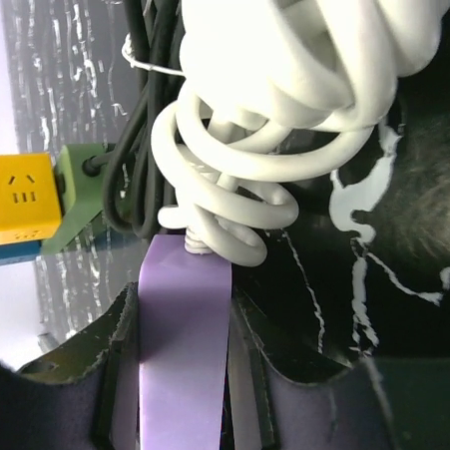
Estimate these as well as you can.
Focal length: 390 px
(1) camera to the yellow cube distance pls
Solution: approximately 29.4 cm
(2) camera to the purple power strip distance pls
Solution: approximately 12.6 cm
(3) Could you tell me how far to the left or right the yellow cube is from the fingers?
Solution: left 13.3 cm
